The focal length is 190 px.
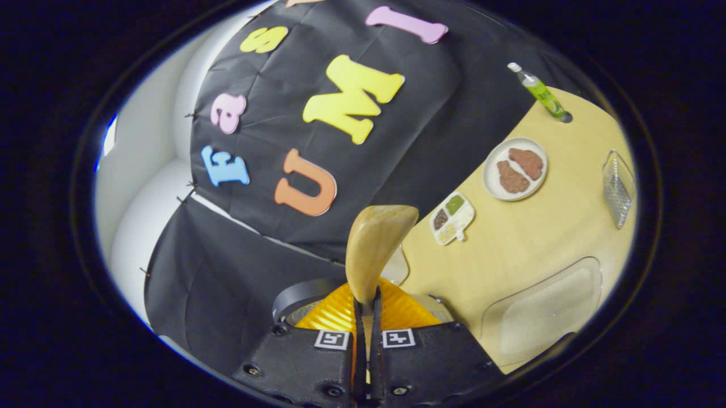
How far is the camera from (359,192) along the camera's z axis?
2.457 ft

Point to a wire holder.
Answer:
(617, 187)

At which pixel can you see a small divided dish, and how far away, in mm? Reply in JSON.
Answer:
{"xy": [451, 217], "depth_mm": 542}

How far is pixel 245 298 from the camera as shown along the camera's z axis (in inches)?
34.91

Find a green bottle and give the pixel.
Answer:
[539, 90]

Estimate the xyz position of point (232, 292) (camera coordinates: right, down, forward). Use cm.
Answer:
(-90.4, 66.6, 86.6)

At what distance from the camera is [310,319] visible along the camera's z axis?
0.078 meters

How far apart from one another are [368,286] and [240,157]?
874mm

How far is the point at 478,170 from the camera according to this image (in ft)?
1.695

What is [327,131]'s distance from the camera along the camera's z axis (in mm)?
628

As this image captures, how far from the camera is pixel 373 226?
8.6 centimetres

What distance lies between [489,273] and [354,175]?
60.6 centimetres

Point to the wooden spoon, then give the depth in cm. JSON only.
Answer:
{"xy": [374, 243], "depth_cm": 9.0}

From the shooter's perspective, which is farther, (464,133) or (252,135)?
(252,135)

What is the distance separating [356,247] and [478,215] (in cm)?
49.7

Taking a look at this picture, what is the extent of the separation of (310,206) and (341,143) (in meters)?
0.345

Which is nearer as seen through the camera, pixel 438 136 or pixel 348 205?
pixel 438 136

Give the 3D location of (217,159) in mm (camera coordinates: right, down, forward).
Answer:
(-739, -277, 662)

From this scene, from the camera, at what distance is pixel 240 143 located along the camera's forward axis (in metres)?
0.644

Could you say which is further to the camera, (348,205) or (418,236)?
(348,205)

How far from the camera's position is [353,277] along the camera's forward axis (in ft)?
0.325
